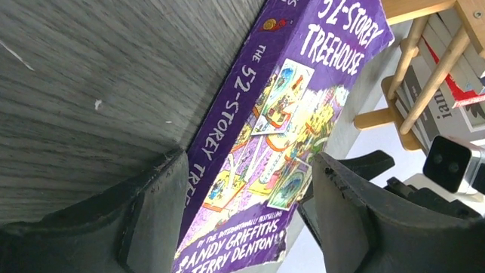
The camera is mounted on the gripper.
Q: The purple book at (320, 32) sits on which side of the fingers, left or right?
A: My answer: right.
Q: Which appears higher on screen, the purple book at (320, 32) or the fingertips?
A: The purple book at (320, 32) is higher in the picture.
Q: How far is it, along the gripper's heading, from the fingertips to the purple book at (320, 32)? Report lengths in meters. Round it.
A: 0.05 m or so.
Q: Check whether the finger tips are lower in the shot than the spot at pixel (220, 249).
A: No.
